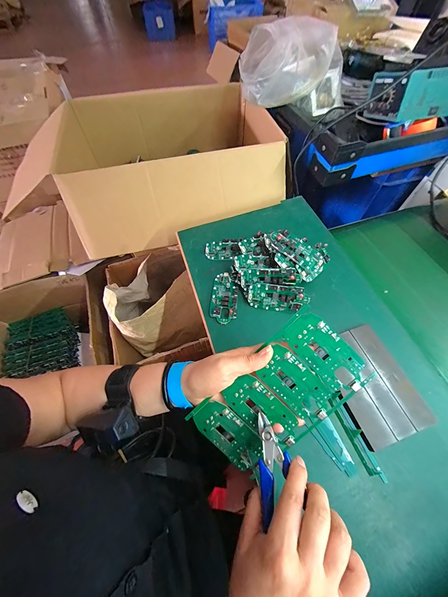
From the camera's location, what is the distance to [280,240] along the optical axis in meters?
0.40

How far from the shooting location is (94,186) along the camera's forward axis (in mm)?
480

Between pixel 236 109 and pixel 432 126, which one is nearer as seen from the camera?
pixel 432 126

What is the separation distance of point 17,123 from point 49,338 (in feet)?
2.05

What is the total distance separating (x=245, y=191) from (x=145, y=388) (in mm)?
471

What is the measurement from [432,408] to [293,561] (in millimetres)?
272

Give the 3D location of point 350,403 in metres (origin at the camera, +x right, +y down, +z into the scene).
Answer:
(0.173, 0.144, 0.320)

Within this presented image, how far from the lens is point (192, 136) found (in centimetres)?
78.3

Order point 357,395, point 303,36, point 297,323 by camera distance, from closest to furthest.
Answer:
point 297,323 < point 357,395 < point 303,36

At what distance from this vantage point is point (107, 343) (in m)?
0.70

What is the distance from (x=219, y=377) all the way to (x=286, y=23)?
86.8 cm

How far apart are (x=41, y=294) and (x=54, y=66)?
0.74m

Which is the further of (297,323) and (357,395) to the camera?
(357,395)

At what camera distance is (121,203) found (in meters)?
0.51

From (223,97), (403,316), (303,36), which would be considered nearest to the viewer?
(403,316)

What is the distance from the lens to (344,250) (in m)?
0.47

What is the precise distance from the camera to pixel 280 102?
57.1 centimetres

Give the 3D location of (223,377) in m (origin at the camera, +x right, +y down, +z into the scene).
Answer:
(0.000, 0.081, 0.241)

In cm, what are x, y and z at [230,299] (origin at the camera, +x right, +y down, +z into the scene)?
(1.1, 0.2, 41.0)

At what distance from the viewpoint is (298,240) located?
0.41 metres

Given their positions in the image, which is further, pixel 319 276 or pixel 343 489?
pixel 319 276

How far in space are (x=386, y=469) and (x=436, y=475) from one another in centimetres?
5.7

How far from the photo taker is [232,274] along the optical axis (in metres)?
0.44
